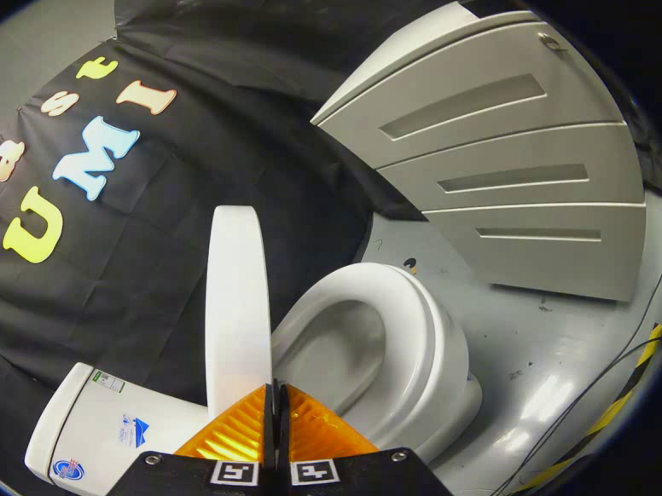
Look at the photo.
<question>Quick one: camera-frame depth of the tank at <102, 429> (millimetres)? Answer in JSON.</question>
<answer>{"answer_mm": 228}</answer>
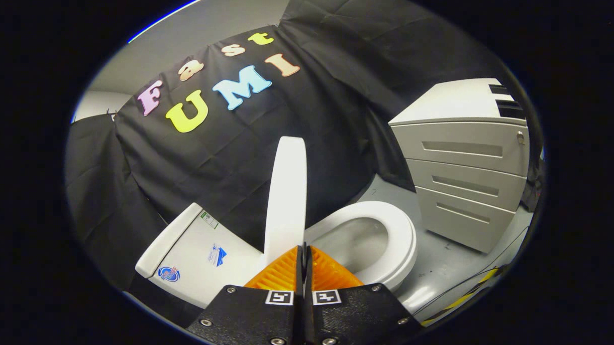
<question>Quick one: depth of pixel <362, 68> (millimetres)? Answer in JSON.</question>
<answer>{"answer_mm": 822}</answer>
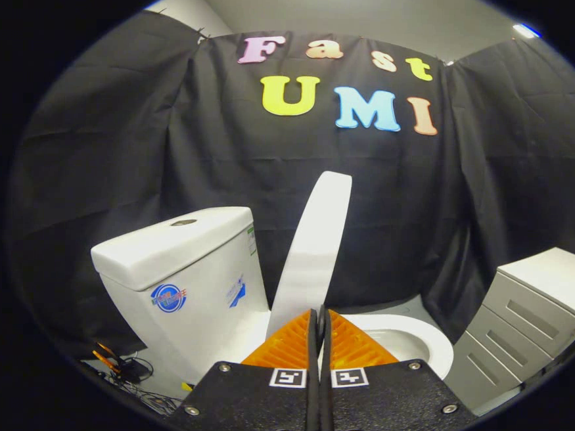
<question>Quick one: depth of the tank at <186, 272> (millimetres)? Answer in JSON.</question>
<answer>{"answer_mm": 246}</answer>
